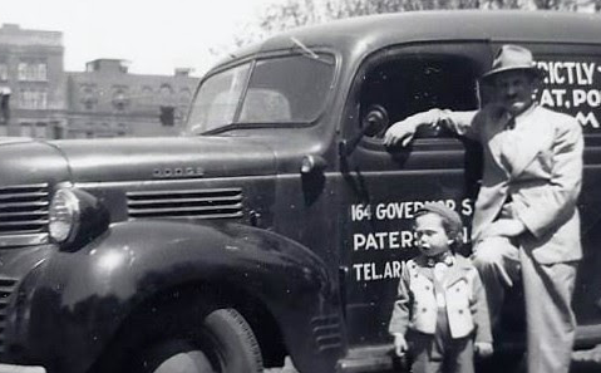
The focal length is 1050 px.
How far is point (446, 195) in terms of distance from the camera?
5.53m

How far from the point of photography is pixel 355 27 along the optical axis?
5.60m

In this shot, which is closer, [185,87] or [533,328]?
[533,328]

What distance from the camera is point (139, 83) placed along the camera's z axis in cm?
1622

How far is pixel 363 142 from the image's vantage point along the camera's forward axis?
5379 millimetres

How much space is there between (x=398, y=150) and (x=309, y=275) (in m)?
0.89

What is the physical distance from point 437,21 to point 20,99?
8161 millimetres

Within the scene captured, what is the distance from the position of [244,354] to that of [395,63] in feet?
5.82

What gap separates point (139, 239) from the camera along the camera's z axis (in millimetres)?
4623

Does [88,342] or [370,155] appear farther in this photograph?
[370,155]

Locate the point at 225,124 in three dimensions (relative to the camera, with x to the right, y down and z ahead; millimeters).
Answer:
(-429, -350, 5963)

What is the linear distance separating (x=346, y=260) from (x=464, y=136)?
3.07 feet

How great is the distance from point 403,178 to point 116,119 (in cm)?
1752

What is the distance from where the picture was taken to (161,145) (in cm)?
515

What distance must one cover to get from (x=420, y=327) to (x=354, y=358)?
381mm

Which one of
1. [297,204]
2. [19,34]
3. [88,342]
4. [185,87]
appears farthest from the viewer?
[185,87]

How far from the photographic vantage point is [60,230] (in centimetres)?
463

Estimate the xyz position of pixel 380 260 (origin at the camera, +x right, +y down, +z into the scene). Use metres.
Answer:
(0.41, 0.38, 5.39)

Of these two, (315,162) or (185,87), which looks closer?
(315,162)

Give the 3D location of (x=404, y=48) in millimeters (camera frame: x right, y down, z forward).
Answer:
(551, -731, 5545)

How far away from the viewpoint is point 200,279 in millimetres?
4667

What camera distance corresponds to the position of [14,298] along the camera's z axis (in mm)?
4586

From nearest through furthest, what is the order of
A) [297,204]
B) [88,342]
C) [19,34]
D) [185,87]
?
[88,342]
[297,204]
[19,34]
[185,87]
